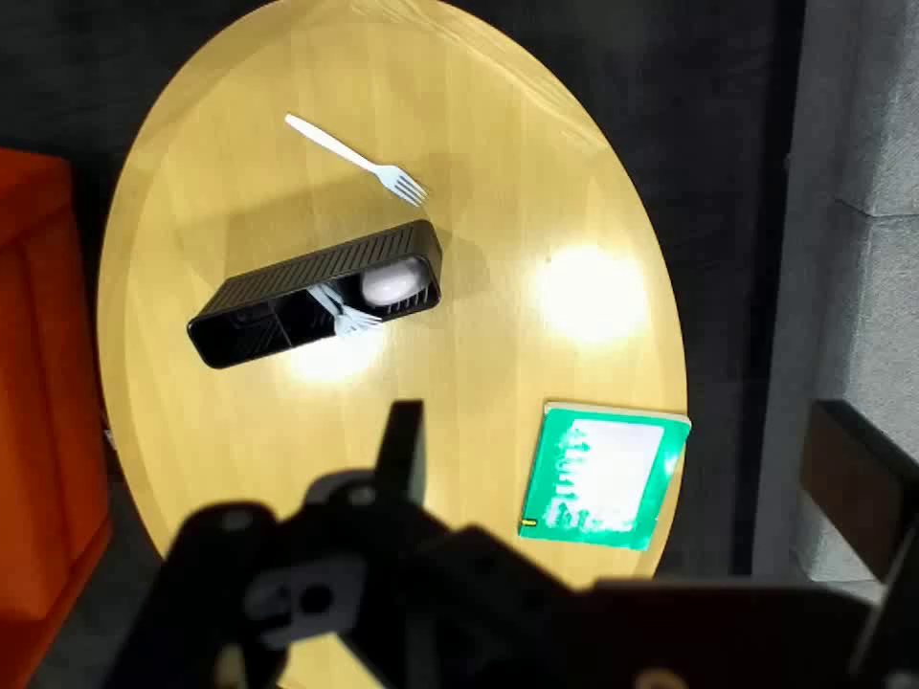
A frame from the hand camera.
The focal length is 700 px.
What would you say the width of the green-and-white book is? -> 0.197 metres
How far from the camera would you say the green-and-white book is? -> 0.979 metres
